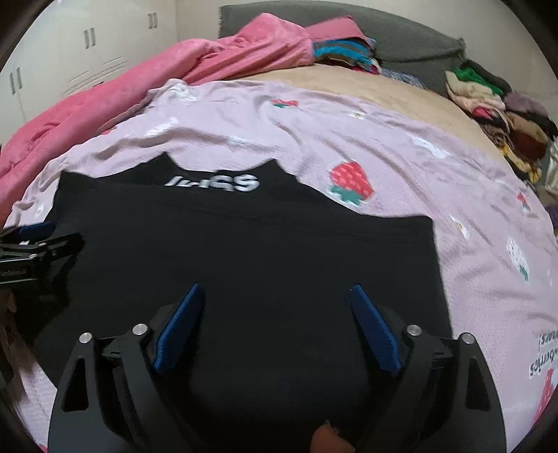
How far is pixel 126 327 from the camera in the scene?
0.099 metres

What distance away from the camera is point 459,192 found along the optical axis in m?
0.215

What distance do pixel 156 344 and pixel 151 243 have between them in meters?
0.103

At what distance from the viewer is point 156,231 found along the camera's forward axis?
0.497 ft

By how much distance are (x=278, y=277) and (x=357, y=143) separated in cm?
23.3

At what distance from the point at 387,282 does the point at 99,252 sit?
0.739ft

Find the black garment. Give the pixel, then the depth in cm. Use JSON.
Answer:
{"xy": [244, 251], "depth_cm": 13.9}

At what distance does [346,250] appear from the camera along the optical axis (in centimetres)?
13.9

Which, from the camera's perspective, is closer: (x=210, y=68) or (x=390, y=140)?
(x=390, y=140)

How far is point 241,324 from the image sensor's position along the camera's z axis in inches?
4.18

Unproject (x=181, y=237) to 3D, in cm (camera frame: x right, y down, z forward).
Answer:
(-7.1, 0.7, 14.6)

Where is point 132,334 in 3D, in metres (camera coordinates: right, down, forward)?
(-0.055, 0.040, 0.060)

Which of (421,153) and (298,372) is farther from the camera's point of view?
(421,153)

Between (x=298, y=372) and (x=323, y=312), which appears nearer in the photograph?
(x=298, y=372)

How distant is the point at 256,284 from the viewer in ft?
0.405

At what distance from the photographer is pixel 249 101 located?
34.8 cm

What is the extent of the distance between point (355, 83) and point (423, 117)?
0.348 meters

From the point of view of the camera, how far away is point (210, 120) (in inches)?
11.81
